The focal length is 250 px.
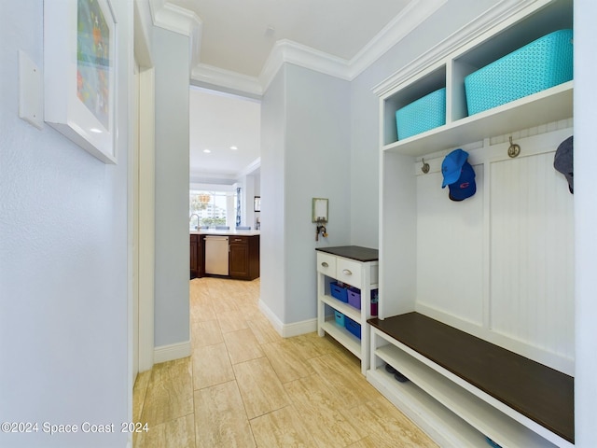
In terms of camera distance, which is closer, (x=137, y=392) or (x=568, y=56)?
(x=568, y=56)

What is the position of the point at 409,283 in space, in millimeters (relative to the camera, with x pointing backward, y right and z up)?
(-1749, 779, -417)

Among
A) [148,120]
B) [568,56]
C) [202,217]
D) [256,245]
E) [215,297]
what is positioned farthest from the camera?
[202,217]

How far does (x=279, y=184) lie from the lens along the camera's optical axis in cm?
240

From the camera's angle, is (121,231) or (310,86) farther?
(310,86)

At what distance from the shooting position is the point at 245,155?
616cm

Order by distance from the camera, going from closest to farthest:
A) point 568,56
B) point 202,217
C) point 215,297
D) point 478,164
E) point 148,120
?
point 568,56
point 478,164
point 148,120
point 215,297
point 202,217

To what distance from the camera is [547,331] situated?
116 centimetres

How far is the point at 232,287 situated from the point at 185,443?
2.78 m

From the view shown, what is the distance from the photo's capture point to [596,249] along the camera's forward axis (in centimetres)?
64

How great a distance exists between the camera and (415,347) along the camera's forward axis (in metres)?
1.32

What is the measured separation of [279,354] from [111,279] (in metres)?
1.46

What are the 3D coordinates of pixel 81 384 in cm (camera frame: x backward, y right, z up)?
(-70, -62, -45)

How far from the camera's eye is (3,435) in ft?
1.30

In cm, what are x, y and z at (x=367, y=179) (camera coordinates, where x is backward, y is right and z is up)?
(-233, 64, 42)

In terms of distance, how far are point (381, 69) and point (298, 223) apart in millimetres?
1561

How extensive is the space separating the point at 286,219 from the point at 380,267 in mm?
975

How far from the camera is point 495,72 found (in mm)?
1110

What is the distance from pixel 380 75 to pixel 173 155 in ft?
6.22

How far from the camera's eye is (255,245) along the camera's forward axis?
4.47 metres

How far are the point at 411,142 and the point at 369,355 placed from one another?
142 centimetres

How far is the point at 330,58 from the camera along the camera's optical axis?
2428 millimetres
